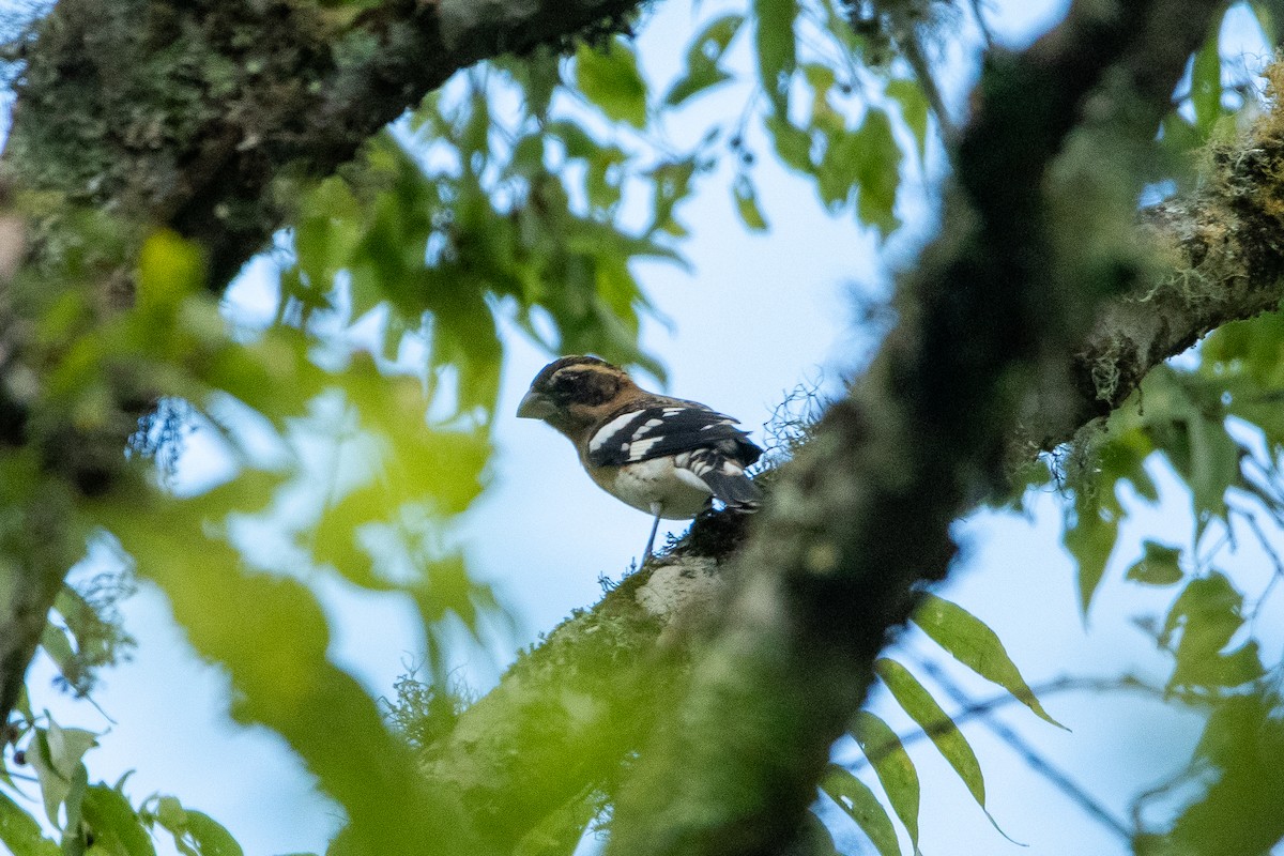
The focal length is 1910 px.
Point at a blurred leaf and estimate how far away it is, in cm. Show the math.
Pixel: (933, 724)
Opposite edges: (881, 657), (983, 808)
Span in the image = √((983 - 881)² + (808 - 657)²) = 182 px
True span ≈ 9.3 cm
Distance = focal length × true span / span in the image = 1910 × 9.3 / 182 = 97.6 cm
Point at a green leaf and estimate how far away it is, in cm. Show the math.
Pixel: (976, 648)
Opposite edges: (923, 602), (1067, 729)
Span in the image = √((1067 - 923)² + (729 - 602)²) = 192 px
True span ≈ 10.2 cm
Distance = focal length × true span / span in the image = 1910 × 10.2 / 192 = 101.5 cm
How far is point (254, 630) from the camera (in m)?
0.63
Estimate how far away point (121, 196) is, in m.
1.03
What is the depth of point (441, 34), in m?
1.11
